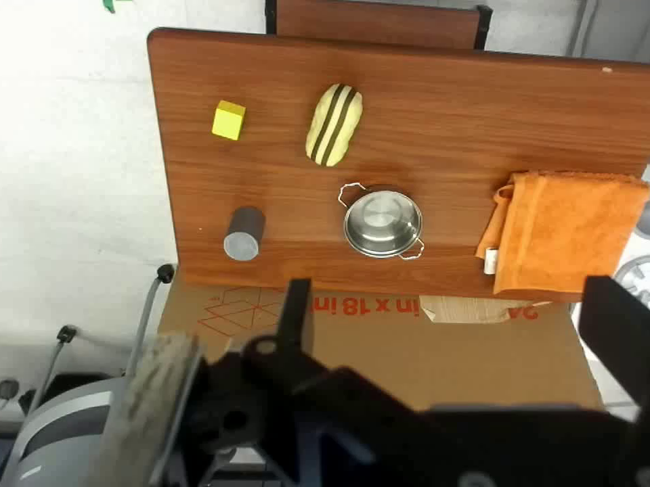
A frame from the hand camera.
Operator: Less than 90 centimetres between the lens and the metal bowl at pixel (383, 224)? (yes/no)
Robot: yes
Operator: In this image, is the table at pixel (454, 122) over 27 centimetres away from the camera? (yes/no)
Robot: yes
Operator: the depth at the surface at (491, 134)? I need it in cm. A rough figure will do. Answer in a sentence.
Robot: Along the camera's viewing axis, the surface at (491, 134) is 58 centimetres out.
Operator: The yellow block at pixel (228, 120) — depth? I need it in cm. A rough figure will do. Answer in a sentence.
Robot: The camera sees the yellow block at pixel (228, 120) at a depth of 56 centimetres.
Operator: What's the range from the camera to the grey cylinder at pixel (245, 233)? I need it in cm. A rough figure will do. Answer in a sentence.
Robot: The grey cylinder at pixel (245, 233) has a depth from the camera of 63 centimetres.
Operator: Work out how much farther the surface at (7, 72) lies from the camera than the surface at (313, 149) does. I need it in cm. A rough figure will do. Answer in a sentence.
Robot: Depth-wise, the surface at (7, 72) exceeds the surface at (313, 149) by 80 centimetres.
Operator: How far is the folded orange cloth at pixel (569, 230) from me, looking through this camera? I need it in cm. A rough figure will do. Answer in a sentence.
Robot: The camera is separated from the folded orange cloth at pixel (569, 230) by 59 centimetres.
